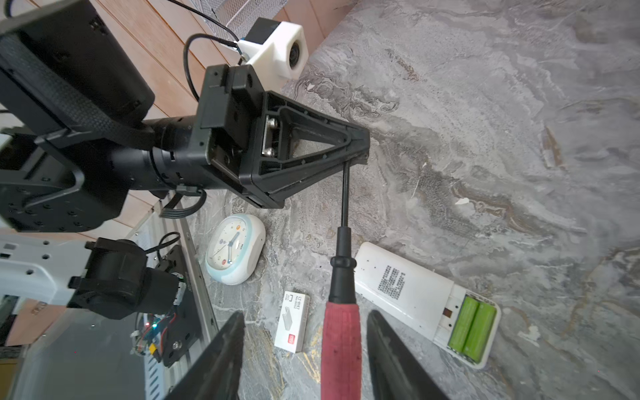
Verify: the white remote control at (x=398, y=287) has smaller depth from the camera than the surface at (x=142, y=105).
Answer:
nope
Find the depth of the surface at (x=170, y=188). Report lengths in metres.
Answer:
roughly 0.176 metres
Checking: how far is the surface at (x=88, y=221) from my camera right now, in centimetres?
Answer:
roughly 17.6 centimetres
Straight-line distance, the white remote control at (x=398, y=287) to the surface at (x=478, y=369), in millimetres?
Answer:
roughly 78 millimetres
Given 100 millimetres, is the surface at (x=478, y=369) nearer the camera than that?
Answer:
nope
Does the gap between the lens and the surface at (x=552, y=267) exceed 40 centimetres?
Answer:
nope
